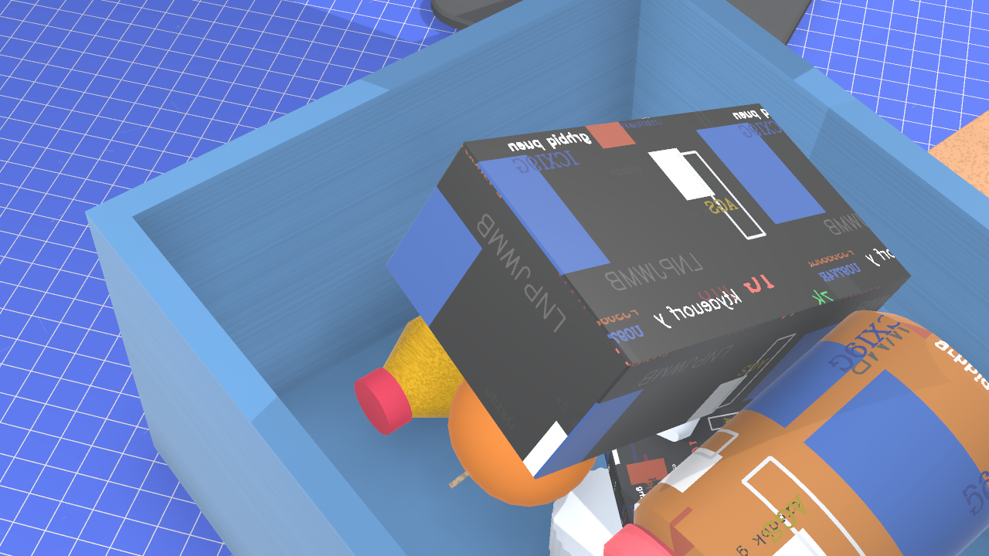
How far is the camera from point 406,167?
67.7 cm

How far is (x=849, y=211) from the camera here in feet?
1.905

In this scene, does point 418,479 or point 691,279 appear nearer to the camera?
point 691,279

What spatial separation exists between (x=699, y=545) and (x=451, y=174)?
0.149 metres

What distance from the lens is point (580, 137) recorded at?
0.523 m

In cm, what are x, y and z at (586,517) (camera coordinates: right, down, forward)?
(4.2, 10.8, 65.7)

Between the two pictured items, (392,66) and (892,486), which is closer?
(892,486)

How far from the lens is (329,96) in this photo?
24.88 inches

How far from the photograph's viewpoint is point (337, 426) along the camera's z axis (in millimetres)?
722

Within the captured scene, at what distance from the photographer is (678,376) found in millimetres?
490

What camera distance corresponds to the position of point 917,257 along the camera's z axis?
2.069ft

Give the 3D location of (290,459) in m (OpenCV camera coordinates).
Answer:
(-0.072, 0.064, 0.512)

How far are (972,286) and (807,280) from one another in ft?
0.385

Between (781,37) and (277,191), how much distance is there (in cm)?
40.5

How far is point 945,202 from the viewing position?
60.0 cm

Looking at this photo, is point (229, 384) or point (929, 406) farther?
point (229, 384)
